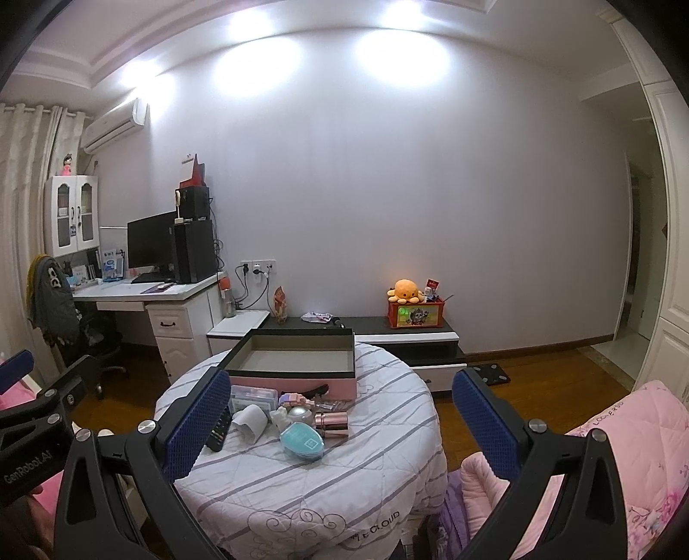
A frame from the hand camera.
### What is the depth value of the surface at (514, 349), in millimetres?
1818mm

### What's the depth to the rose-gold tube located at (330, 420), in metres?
0.389m

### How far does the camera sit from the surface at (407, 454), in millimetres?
346mm

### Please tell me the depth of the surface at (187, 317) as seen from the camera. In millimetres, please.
1264mm

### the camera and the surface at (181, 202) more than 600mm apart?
yep

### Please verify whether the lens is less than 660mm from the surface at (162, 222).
nope

